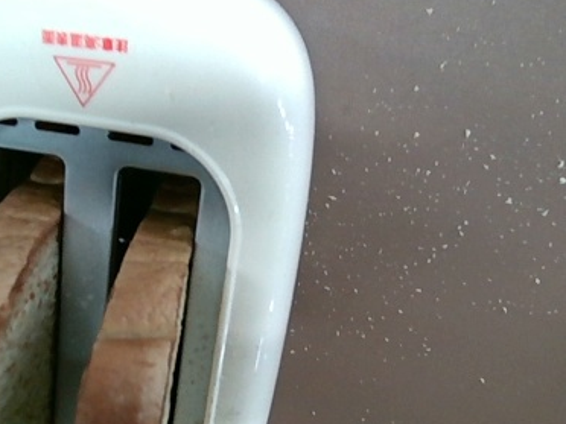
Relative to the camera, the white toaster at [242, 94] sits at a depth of 0.162 metres.
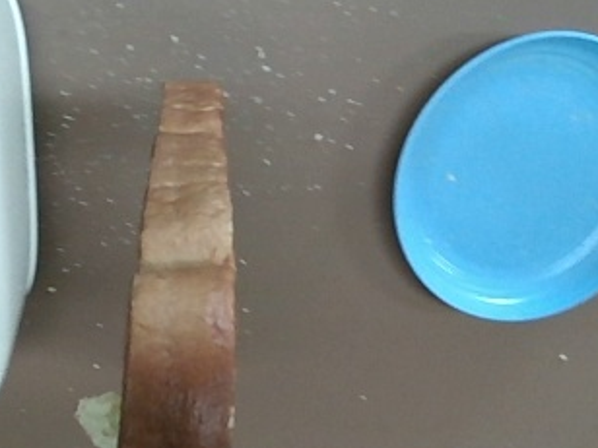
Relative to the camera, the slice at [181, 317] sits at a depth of 0.121 metres.
